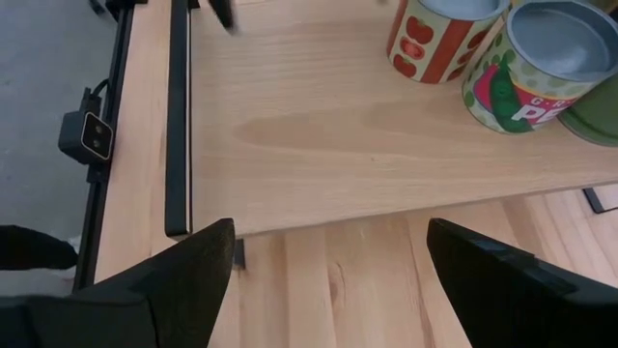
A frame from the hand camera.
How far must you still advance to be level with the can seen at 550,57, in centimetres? Approx. 9 centimetres.
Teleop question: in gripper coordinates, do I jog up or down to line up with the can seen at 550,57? Up.
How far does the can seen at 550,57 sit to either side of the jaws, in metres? Right: 0.13 metres.
